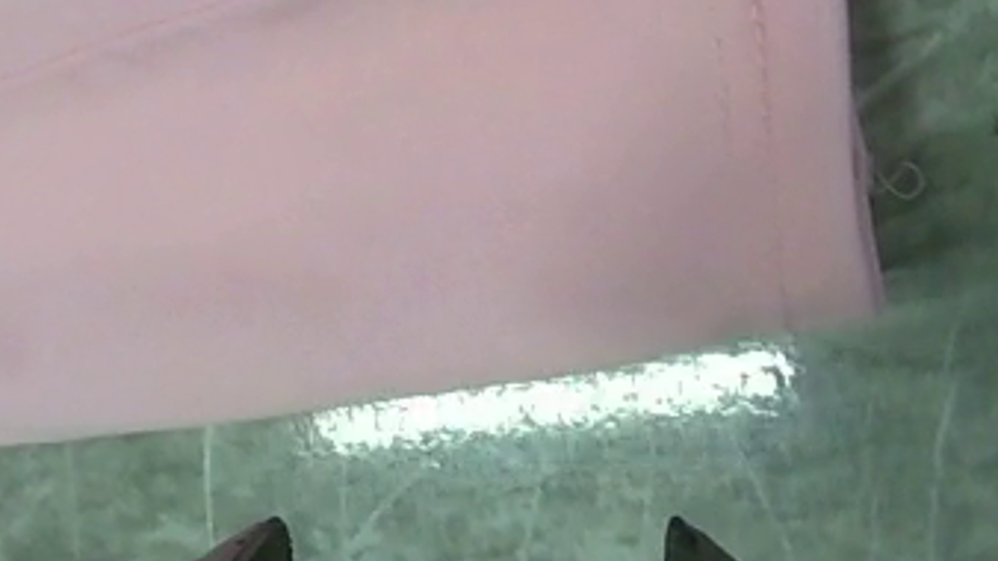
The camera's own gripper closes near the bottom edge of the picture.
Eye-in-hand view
Q: How far does the hand need to go straight ahead to be even with the pink cloth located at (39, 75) (centimetres)? Just the number.
A: 12.0
Q: Does aligning the hand with the pink cloth involve moving right? Write 1 for yes and 0 for no.
A: 0
